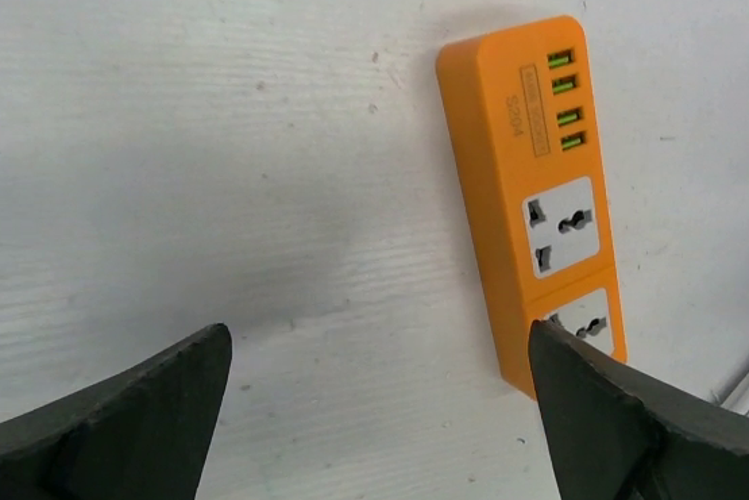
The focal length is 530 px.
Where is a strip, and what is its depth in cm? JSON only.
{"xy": [533, 185], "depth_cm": 19.8}
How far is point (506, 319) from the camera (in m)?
0.22
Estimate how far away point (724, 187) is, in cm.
28.8
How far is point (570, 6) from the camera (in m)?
0.23
